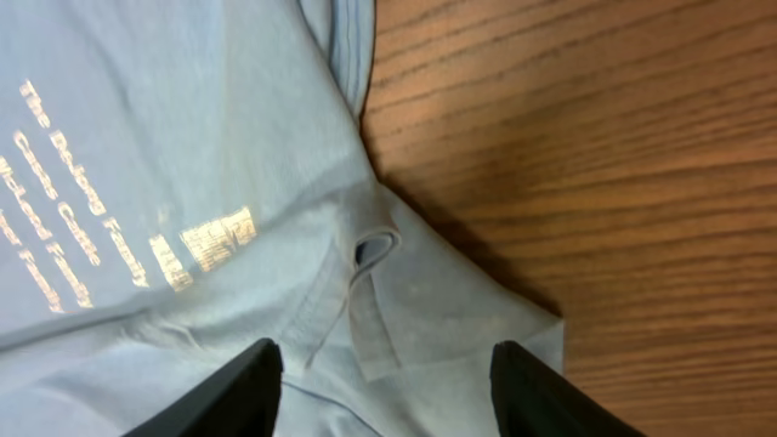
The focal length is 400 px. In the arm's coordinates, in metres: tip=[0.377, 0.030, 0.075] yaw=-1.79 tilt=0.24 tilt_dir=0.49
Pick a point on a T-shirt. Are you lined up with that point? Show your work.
T-shirt: pixel (209, 232)
Spot straight below the gripper: (414, 253)
Error right in the image ≈ -0.101 m
Error up in the image ≈ 0.003 m
Image right, in the arm's axes = (cos(yaw), sin(yaw)) = (cos(-1.79), sin(-1.79)) = (-0.217, -0.976)
Image up, in the arm's axes = (-sin(yaw), cos(yaw)) = (0.976, -0.217)
Move = error right * image right + error up * image up = -0.101 * (-0.217, -0.976) + 0.003 * (0.976, -0.217) = (0.025, 0.098) m
Goal = tip + move = (0.377, 0.030) + (0.025, 0.098) = (0.402, 0.128) m
Distance to move = sqrt(0.025^2 + 0.098^2) = 0.101 m
Lined up (within 0.02 m)? 0.101 >= 0.02, so no
